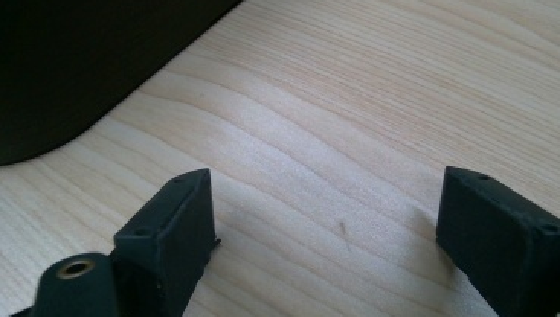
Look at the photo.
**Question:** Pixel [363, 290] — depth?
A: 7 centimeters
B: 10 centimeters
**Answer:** B: 10 centimeters

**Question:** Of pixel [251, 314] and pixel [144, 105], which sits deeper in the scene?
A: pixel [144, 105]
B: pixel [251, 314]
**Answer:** A: pixel [144, 105]

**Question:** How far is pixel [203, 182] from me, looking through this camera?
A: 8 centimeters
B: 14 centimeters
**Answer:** A: 8 centimeters

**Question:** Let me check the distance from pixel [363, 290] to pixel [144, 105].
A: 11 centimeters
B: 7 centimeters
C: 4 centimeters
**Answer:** A: 11 centimeters

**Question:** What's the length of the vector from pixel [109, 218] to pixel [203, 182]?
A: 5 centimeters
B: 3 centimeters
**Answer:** A: 5 centimeters

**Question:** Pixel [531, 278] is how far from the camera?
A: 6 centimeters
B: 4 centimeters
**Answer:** A: 6 centimeters

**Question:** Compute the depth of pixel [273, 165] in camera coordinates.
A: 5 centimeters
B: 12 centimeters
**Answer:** B: 12 centimeters

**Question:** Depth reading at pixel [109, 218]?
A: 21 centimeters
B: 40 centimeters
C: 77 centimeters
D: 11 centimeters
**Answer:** D: 11 centimeters

